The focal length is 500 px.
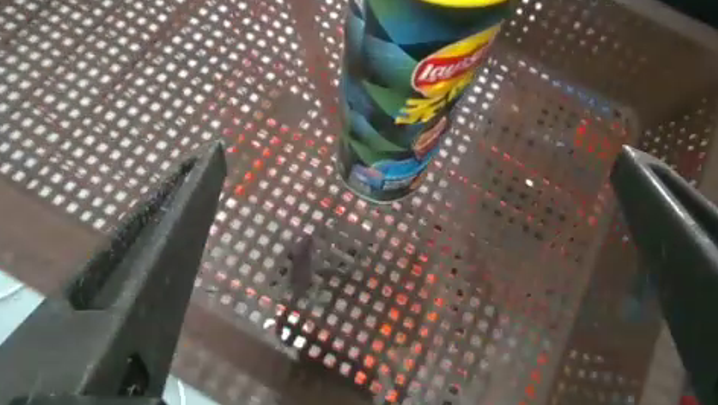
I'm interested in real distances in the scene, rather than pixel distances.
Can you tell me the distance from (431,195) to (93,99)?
0.838ft

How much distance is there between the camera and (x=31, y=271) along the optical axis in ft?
0.84

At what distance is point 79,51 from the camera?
0.38 meters

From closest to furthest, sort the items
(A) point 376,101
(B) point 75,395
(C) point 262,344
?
1. (B) point 75,395
2. (A) point 376,101
3. (C) point 262,344

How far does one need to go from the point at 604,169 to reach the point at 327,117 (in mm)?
217

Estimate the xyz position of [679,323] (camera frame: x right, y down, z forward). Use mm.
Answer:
(66, 25, 99)

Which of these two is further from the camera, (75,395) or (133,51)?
(133,51)

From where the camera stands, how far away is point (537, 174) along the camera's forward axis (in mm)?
372

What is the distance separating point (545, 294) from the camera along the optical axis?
34.4 cm

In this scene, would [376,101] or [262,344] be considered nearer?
[376,101]

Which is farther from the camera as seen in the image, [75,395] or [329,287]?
[329,287]

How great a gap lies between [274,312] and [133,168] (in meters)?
0.14

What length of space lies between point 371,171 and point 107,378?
0.24 meters

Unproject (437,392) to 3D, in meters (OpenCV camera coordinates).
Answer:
(0.051, 0.123, 0.323)

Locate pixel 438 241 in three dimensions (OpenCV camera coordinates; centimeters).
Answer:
(5.8, 2.7, 35.3)

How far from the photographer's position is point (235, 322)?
324 mm

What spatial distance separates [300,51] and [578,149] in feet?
0.76

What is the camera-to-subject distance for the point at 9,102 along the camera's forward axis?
359 mm

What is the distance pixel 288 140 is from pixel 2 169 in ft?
0.63

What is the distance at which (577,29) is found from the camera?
1.188ft

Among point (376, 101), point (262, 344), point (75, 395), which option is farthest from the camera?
point (262, 344)

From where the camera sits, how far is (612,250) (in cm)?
34.2

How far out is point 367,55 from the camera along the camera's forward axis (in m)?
0.21
